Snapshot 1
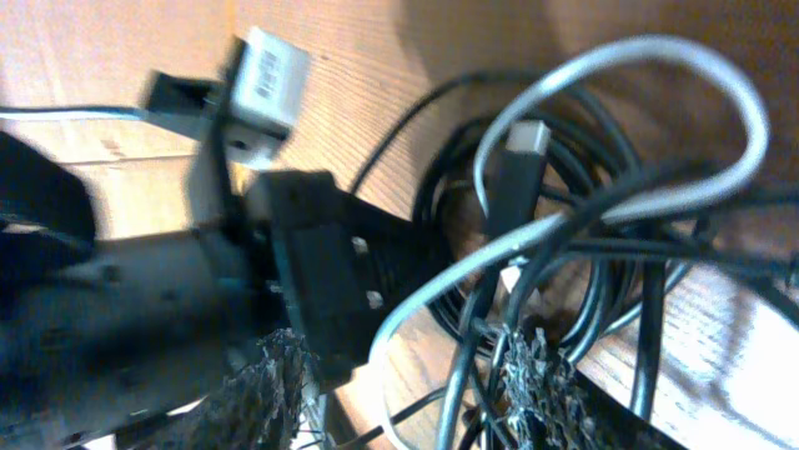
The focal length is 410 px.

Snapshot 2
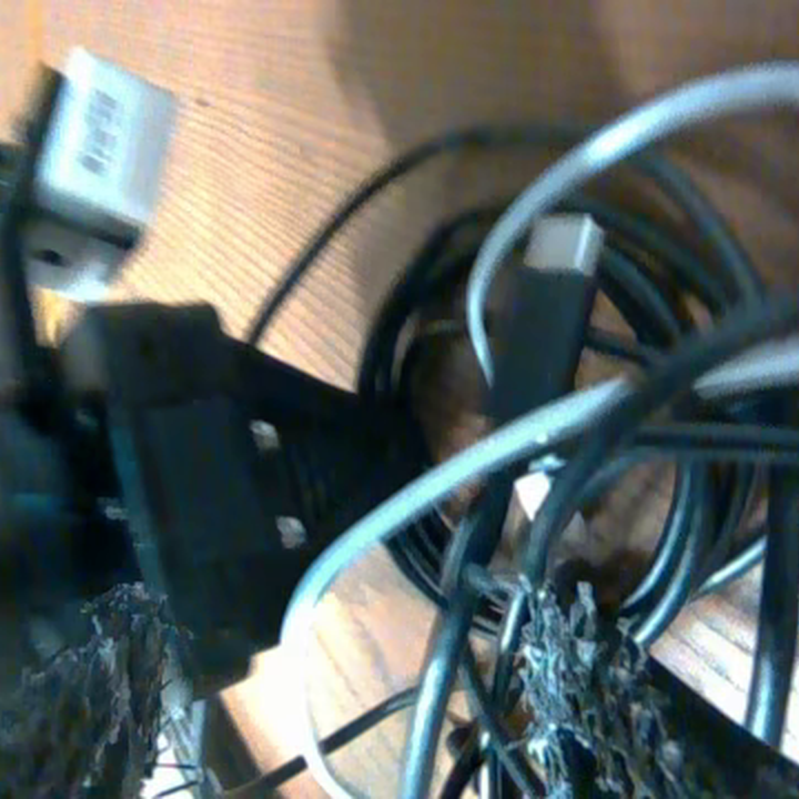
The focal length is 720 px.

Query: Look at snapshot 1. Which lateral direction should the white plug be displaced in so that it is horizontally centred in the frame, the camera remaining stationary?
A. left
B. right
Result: B. right
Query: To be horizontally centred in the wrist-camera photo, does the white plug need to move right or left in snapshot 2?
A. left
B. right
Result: B. right
